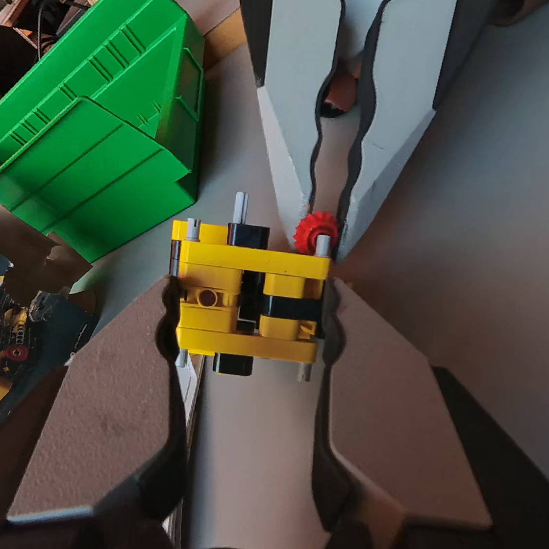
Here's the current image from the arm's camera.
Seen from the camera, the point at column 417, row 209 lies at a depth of 8 inches.
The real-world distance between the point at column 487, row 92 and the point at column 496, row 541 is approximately 8 inches.
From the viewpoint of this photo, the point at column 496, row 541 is 2 inches away.
